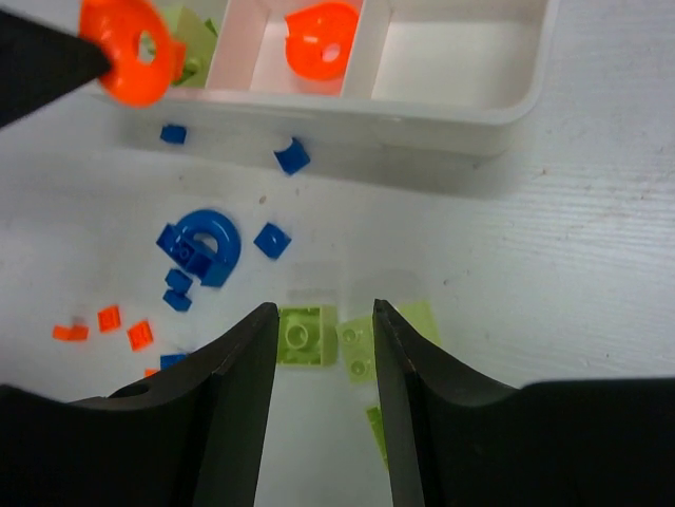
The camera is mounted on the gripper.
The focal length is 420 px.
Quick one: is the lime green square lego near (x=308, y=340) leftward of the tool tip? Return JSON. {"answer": true}
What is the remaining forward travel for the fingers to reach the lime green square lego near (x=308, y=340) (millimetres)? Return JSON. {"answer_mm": 25}
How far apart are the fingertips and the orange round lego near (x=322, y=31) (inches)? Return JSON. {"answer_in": 6.8}
